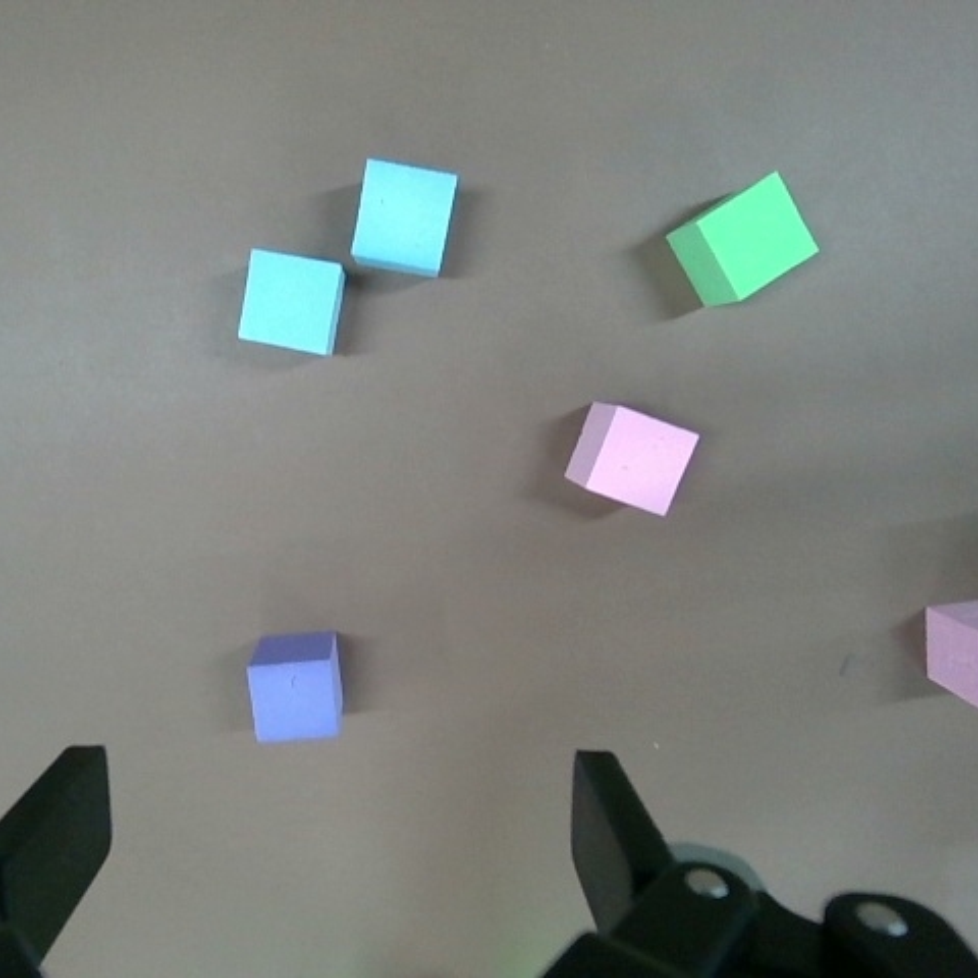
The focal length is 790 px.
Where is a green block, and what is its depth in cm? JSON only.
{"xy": [752, 235], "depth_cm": 51.0}
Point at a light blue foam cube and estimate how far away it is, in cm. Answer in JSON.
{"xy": [294, 681], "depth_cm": 56.8}
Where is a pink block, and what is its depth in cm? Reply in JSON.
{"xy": [630, 457], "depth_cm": 53.4}
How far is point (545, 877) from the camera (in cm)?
65.9
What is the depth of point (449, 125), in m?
0.558
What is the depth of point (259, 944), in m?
0.670
